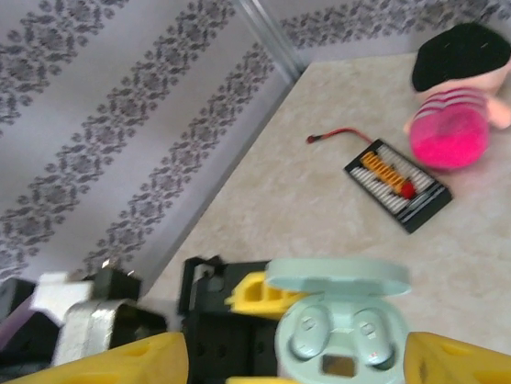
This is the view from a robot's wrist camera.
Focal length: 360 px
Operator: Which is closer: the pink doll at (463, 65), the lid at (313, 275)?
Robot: The lid.
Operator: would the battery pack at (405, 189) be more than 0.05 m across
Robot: Yep.
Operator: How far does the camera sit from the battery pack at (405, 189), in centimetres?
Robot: 42 cm.
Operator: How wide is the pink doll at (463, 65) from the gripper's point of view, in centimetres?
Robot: 11 cm.
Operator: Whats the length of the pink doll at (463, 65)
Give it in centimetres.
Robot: 17 cm.
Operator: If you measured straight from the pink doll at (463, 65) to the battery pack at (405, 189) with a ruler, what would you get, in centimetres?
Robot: 16 cm.
